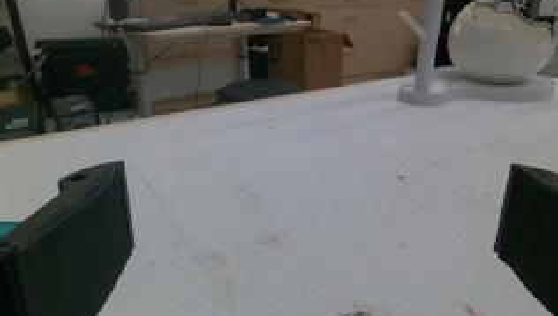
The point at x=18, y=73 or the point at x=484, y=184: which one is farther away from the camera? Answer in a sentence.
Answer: Comparing how far the point at x=18, y=73 and the point at x=484, y=184 are from the camera, the farther is the point at x=18, y=73.
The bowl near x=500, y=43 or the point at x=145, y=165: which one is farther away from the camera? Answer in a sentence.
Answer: Comparing how far the bowl near x=500, y=43 and the point at x=145, y=165 are from the camera, the farther is the bowl near x=500, y=43.
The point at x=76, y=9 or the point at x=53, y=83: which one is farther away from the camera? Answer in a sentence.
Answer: Comparing how far the point at x=76, y=9 and the point at x=53, y=83 are from the camera, the farther is the point at x=76, y=9.
